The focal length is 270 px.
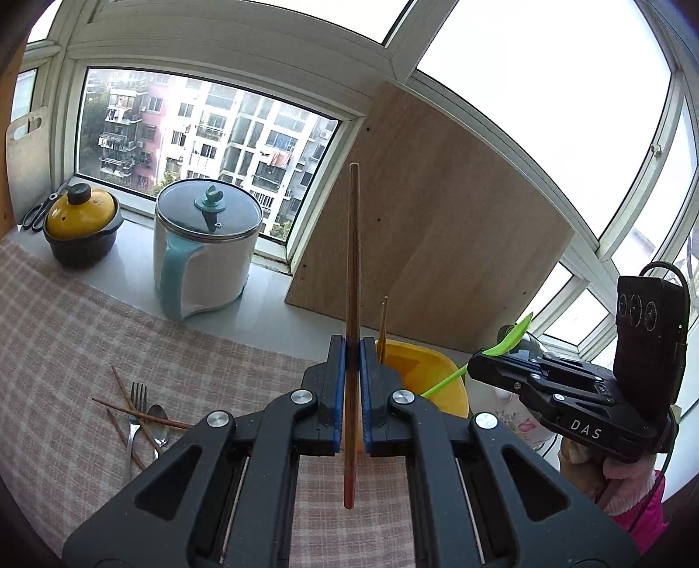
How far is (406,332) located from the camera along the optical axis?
1.821ft

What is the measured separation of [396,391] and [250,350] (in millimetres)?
342

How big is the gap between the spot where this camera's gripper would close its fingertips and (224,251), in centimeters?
25.8

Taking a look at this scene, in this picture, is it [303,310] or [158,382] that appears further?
[303,310]

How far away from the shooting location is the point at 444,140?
1.196 ft

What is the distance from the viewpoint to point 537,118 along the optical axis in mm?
419

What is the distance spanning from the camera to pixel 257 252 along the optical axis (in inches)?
21.04

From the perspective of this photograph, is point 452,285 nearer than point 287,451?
No

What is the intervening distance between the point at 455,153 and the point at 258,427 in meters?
0.44

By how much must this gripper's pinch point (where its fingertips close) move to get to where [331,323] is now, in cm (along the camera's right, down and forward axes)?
(-3.6, 5.4, 36.9)

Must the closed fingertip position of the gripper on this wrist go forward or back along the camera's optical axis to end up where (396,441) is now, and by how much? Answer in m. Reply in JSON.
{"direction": "back", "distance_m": 0.066}

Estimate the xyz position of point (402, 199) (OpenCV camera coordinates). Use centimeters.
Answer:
(8.1, -12.1, 40.9)

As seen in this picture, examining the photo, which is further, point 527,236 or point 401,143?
point 527,236

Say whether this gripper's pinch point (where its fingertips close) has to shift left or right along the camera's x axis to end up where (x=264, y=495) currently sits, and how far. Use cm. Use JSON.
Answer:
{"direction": "left", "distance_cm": 1.8}

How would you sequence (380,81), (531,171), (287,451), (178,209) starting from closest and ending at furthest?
(287,451)
(178,209)
(380,81)
(531,171)

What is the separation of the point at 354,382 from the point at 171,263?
0.871 feet

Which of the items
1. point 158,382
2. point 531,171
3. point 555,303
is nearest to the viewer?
point 158,382

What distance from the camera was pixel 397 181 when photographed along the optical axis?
1.291 ft

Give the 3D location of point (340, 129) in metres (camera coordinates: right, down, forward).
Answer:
(-0.017, -0.251, 0.413)

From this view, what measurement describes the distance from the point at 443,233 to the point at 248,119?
0.41m

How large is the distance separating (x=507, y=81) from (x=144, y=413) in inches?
31.96

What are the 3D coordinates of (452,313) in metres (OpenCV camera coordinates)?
(0.218, 0.081, 0.545)

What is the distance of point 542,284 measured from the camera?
1.788 ft

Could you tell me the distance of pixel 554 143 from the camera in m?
0.46

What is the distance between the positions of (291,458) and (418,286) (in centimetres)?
46.5

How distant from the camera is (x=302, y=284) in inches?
18.38

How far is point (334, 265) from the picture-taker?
1.493 ft
